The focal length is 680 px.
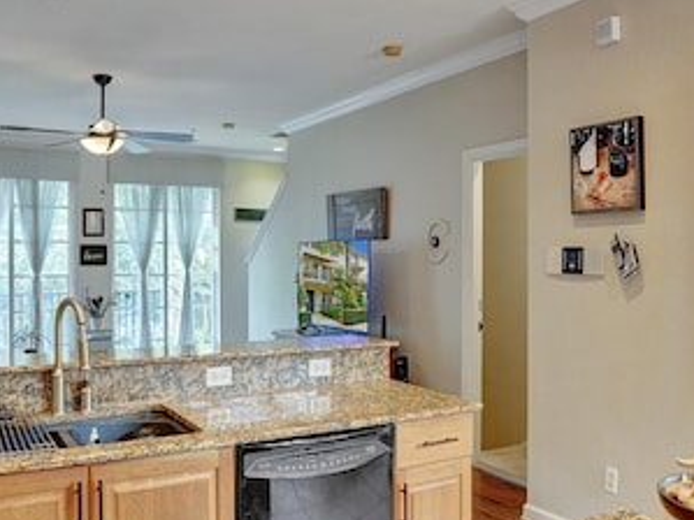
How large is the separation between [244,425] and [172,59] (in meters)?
3.09

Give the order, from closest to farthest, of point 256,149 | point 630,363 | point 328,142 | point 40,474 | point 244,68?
point 40,474, point 630,363, point 244,68, point 328,142, point 256,149

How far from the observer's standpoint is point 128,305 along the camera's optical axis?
25.8ft

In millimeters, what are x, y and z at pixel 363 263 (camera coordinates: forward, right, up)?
(5450, 110, -27)

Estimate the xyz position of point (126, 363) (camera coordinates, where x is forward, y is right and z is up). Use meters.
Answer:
(2.45, -0.81, -0.38)

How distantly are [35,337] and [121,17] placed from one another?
4.69m

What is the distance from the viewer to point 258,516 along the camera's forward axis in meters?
2.10

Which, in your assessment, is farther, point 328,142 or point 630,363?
point 328,142

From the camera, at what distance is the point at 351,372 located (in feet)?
9.85

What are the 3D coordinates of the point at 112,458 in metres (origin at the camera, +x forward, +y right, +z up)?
(1.86, -0.66, -0.55)

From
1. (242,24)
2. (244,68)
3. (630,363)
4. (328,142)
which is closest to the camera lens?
(630,363)

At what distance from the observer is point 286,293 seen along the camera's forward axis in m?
7.34

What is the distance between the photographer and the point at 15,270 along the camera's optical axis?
23.4 feet

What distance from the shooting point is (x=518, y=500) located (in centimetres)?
425

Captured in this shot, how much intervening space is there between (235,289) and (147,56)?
4.45 m

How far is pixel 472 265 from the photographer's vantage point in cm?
465

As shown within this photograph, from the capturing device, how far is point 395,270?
17.6 feet

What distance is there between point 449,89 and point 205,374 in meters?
2.99

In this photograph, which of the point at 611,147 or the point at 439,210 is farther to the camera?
the point at 439,210

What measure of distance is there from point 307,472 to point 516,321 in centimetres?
363

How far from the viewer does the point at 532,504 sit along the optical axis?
3.72 metres

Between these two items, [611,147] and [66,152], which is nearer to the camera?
[611,147]

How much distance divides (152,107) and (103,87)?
0.86 meters
